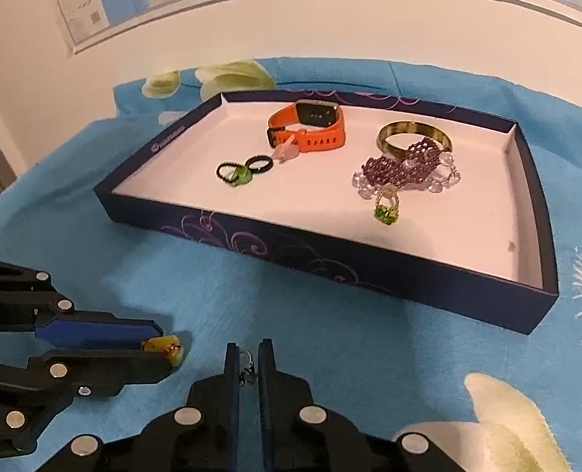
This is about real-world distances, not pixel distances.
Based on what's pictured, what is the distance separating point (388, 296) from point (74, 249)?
0.23 m

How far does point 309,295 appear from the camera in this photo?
162mm

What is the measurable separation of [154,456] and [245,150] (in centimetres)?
25.6

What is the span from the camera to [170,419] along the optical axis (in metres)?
0.07

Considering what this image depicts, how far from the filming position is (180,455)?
2.40 inches

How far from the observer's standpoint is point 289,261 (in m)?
0.17

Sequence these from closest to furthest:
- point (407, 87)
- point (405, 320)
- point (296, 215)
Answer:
point (405, 320) → point (296, 215) → point (407, 87)

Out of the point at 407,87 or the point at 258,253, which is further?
the point at 407,87

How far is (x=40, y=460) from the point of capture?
3.91 inches

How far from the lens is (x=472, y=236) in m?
0.17

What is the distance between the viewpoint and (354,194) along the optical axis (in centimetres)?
21.6

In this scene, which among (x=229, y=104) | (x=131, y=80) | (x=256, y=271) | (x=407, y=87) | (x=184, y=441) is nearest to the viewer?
(x=184, y=441)

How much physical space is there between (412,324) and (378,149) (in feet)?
0.52

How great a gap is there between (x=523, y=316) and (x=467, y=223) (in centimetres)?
7.7

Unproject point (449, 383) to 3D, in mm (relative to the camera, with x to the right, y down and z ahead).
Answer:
(69, 59, 118)

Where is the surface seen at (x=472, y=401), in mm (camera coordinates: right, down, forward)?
(78, 65, 110)

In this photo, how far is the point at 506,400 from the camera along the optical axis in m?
0.11

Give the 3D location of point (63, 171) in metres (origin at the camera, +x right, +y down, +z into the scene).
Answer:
(-0.275, -0.088, 0.333)

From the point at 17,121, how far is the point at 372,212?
1.19 meters

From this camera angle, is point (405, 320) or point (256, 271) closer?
point (405, 320)

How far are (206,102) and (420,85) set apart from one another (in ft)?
0.73

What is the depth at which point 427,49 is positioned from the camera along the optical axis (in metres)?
0.29

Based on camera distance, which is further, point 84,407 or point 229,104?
point 229,104
